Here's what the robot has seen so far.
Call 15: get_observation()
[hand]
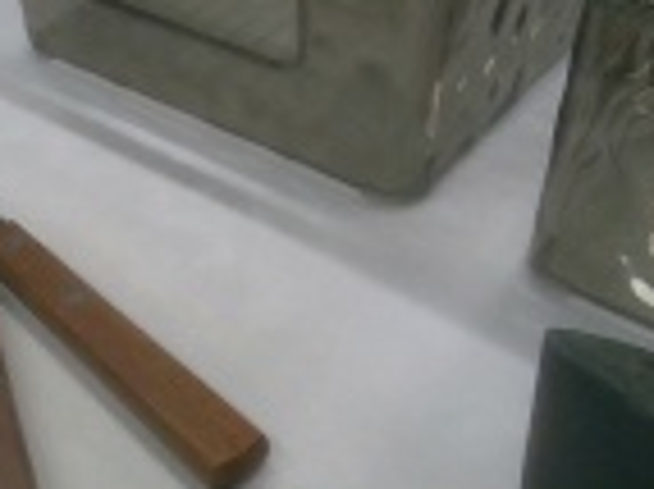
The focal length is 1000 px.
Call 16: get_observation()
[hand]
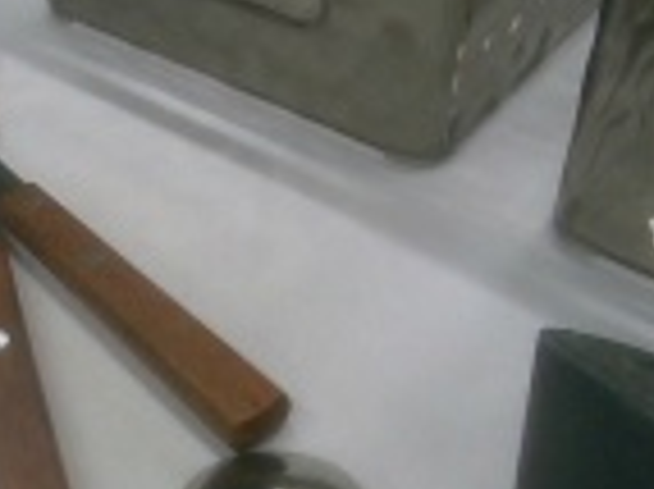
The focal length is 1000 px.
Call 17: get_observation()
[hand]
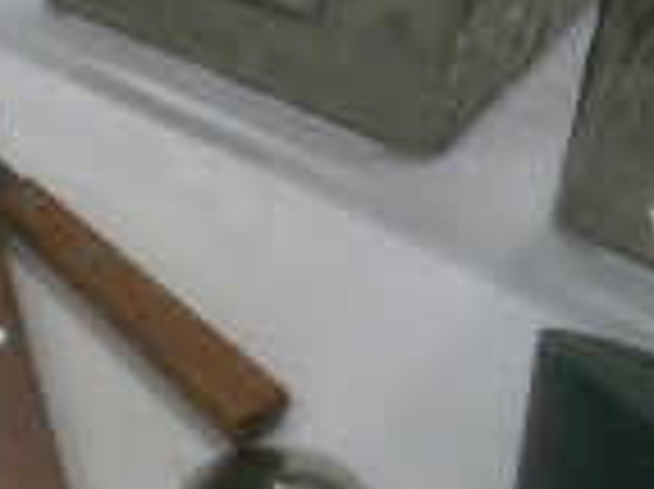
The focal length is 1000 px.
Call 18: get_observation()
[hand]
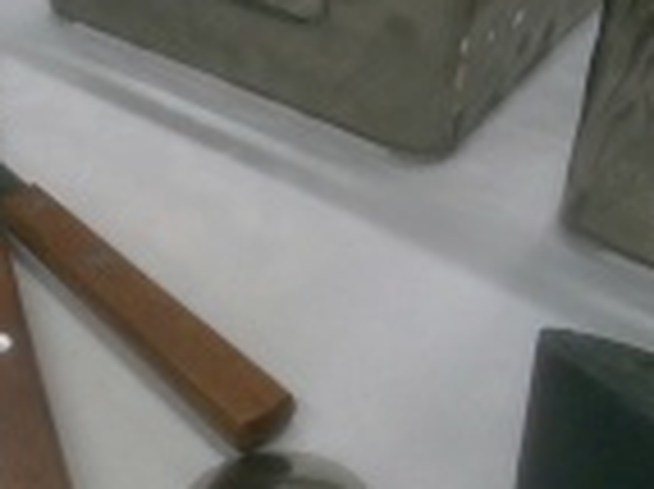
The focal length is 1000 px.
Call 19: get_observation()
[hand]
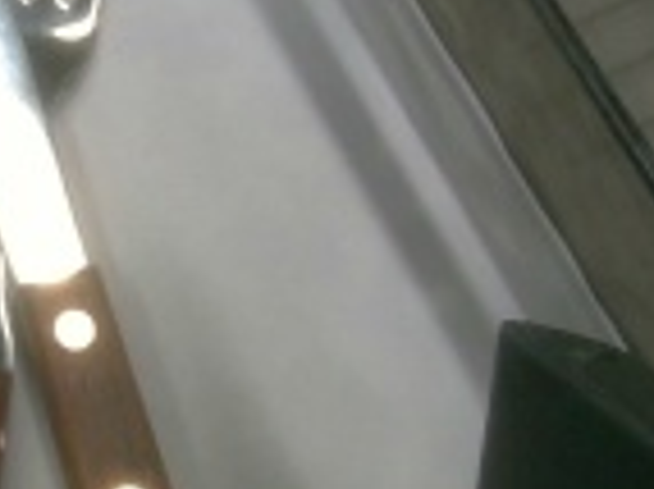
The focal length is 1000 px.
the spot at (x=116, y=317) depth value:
156 millimeters
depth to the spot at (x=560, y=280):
172 millimeters
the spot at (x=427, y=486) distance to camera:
158 millimeters
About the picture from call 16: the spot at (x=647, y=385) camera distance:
90 millimeters
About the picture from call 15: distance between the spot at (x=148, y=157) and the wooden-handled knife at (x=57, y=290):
69 millimeters
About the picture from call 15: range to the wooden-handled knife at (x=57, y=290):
234 millimeters
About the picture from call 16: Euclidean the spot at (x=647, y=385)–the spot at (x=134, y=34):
250 millimeters
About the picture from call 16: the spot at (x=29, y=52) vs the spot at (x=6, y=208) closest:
the spot at (x=6, y=208)
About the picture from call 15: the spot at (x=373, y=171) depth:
274 millimeters
